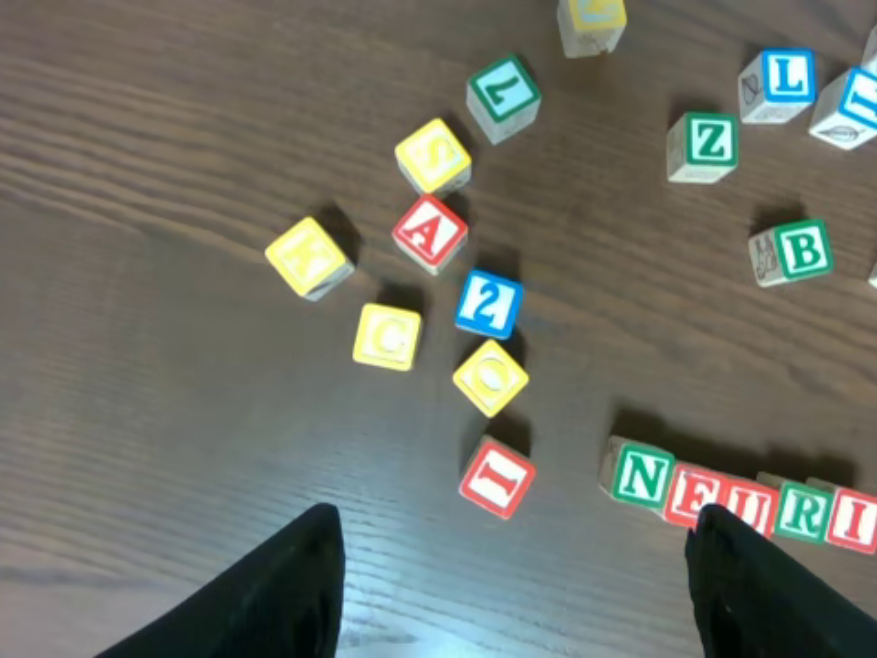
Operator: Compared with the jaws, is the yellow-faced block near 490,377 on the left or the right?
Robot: Left, I think.
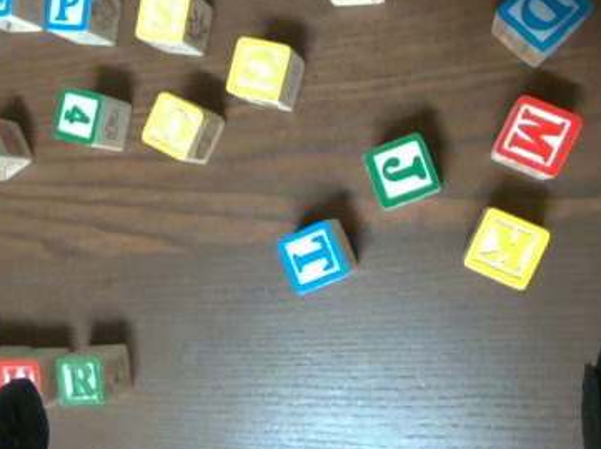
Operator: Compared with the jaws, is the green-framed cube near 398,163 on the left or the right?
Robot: Right, I think.
